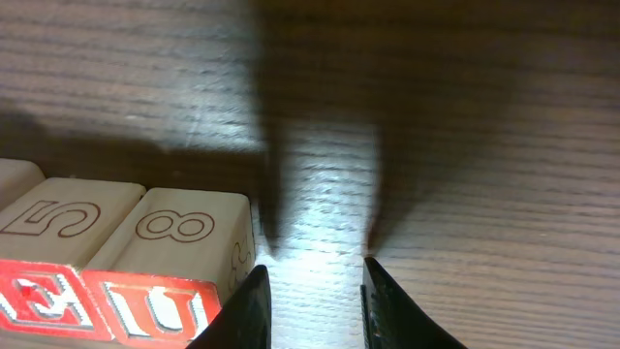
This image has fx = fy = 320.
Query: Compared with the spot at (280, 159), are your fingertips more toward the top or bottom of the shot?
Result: Bottom.
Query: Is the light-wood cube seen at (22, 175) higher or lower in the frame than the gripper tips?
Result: Higher.
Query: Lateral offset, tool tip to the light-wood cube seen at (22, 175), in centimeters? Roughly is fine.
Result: Left: 8 cm.
